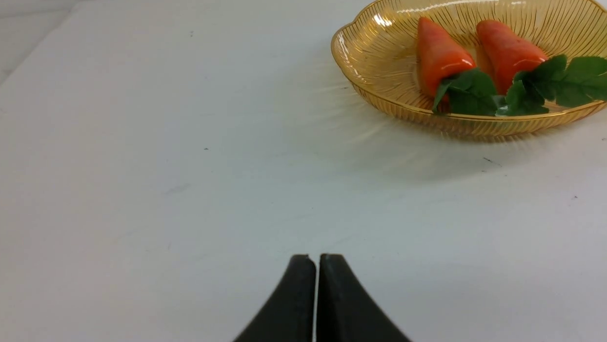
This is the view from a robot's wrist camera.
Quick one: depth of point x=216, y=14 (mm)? It's 589 mm away.
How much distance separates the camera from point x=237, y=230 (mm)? Somewhere near 297 mm.
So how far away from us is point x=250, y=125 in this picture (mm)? Close to 389 mm.
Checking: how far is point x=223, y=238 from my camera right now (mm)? I'd say 293 mm.
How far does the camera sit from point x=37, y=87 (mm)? The camera is 487 mm from point x=37, y=87.
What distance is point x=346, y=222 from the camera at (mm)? Its depth is about 290 mm.
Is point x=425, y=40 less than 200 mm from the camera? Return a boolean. False
